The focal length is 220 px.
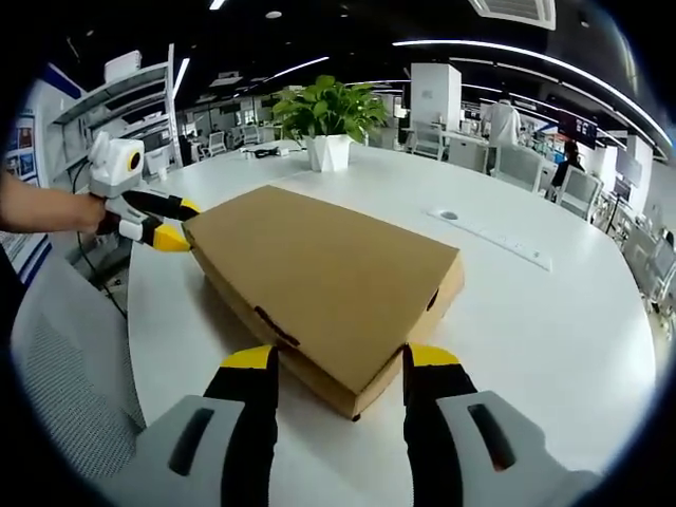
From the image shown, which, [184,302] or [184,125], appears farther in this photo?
[184,125]

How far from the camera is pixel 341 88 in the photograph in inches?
22.02

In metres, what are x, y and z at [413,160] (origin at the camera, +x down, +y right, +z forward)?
(-0.403, 0.331, 0.900)

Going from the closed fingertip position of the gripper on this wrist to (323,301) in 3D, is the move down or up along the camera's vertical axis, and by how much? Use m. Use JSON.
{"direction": "up", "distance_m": 0.025}

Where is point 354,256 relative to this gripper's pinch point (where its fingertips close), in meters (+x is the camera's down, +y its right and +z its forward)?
(-0.051, 0.000, 0.033)

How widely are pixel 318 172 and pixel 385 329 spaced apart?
68.5 cm

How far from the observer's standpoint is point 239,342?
21.0 centimetres

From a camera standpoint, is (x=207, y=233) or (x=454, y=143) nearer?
(x=207, y=233)

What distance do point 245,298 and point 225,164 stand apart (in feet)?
3.89

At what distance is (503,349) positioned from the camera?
0.18 meters

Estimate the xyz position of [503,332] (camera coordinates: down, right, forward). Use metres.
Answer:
(0.097, 0.195, 0.199)

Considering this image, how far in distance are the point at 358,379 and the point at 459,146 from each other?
321.7 centimetres

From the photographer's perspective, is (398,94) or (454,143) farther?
(398,94)

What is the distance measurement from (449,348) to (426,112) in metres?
5.74

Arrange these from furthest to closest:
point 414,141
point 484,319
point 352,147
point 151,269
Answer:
point 414,141, point 352,147, point 151,269, point 484,319

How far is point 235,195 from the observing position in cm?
58.3

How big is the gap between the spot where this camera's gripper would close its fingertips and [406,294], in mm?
41

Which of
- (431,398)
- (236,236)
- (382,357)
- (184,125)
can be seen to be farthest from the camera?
(184,125)

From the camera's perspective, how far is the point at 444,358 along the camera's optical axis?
86 millimetres

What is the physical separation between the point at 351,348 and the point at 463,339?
0.17 meters

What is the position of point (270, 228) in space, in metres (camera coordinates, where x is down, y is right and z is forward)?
(-0.020, -0.064, 0.203)

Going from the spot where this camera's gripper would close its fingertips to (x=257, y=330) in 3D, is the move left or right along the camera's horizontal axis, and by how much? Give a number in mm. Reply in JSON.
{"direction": "left", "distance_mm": 68}

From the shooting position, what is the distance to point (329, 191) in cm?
56.1

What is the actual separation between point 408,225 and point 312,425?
36.1cm

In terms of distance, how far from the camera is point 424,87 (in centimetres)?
403.3

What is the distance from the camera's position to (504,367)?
0.16m

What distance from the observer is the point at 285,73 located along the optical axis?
4.78 meters
